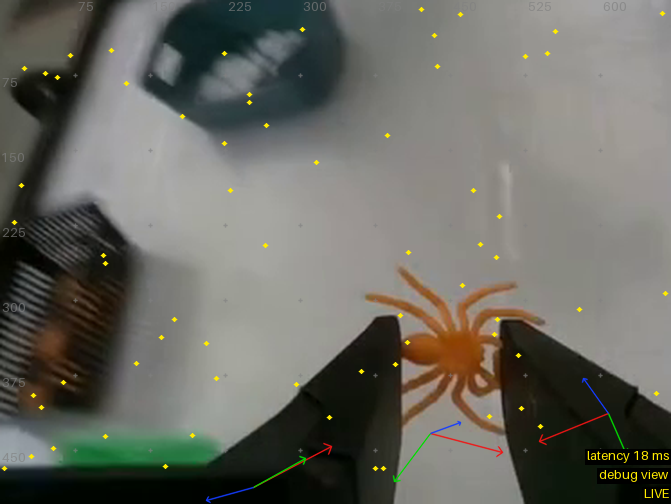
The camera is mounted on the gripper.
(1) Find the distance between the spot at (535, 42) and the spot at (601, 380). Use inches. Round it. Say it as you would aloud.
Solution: Fourteen inches
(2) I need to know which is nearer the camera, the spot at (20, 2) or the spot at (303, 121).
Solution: The spot at (303, 121)
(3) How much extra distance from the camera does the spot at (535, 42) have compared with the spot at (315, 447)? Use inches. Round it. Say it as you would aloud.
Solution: Twelve inches
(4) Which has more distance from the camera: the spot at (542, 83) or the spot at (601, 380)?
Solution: The spot at (542, 83)
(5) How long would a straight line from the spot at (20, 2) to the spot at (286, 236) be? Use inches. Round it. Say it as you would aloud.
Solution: One hundred thirty-four inches
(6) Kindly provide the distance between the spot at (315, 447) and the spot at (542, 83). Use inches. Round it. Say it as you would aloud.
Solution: Fourteen inches
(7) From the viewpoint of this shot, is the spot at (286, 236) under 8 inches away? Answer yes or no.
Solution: No
